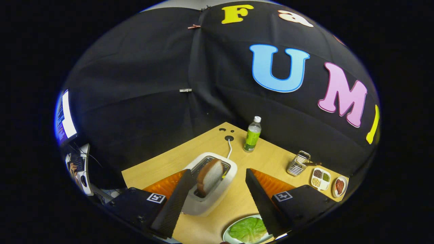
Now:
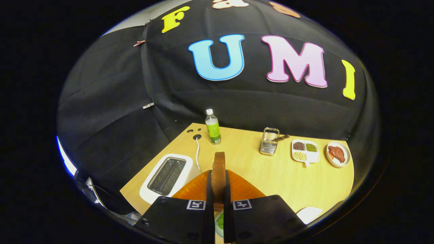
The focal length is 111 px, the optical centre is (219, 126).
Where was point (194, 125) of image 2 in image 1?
[228, 125]
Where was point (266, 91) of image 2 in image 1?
[311, 116]
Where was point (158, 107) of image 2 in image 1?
[194, 95]
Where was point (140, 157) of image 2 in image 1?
[156, 140]
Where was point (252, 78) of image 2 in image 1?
[303, 99]
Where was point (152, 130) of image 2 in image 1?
[179, 117]
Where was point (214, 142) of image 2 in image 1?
[247, 149]
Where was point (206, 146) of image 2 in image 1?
[238, 151]
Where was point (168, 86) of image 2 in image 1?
[214, 78]
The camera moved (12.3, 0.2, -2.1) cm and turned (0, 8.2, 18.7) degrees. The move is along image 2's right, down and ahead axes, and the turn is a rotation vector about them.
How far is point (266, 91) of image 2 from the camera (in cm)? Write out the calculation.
Match in image 1: (311, 116)
Lens distortion: too large to triangulate
Estimated depth ≈ 51.8 cm
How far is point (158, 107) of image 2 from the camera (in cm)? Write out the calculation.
Match in image 1: (194, 95)
Lens distortion: too large to triangulate
Estimated depth ≈ 82.5 cm
